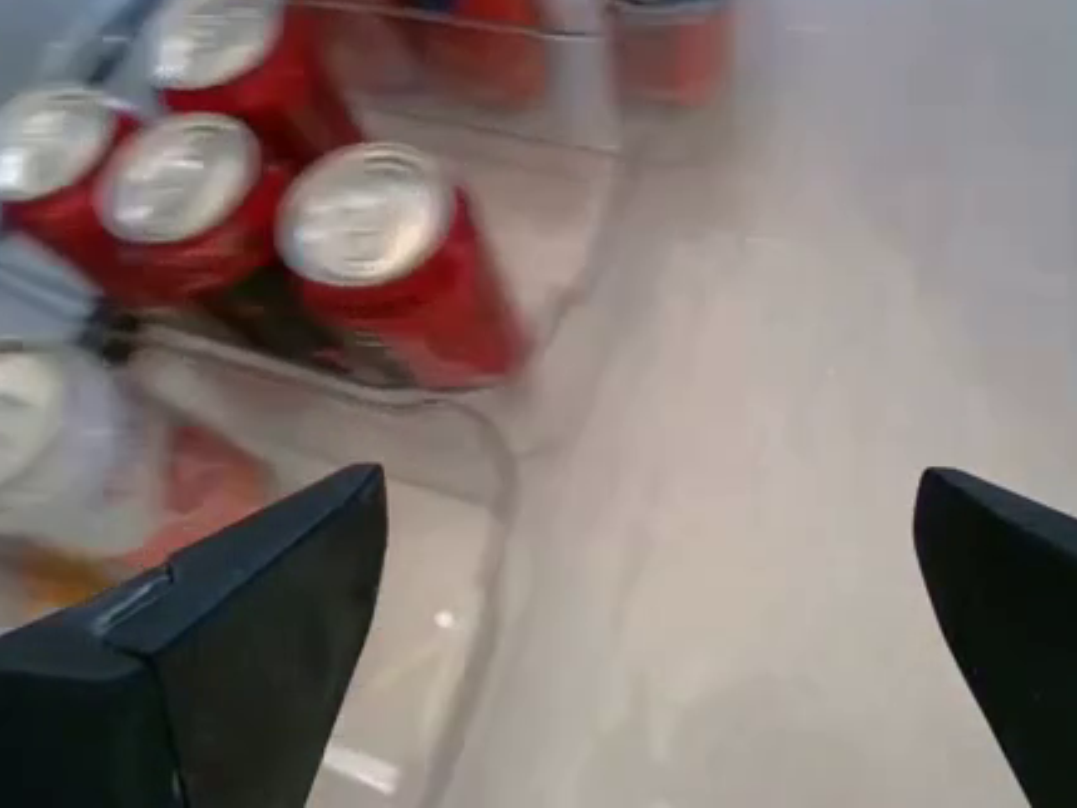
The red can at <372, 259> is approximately 5.8 centimetres in width.
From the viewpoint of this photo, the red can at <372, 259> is 25.1 centimetres away.
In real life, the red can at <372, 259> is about 8.9 centimetres long.
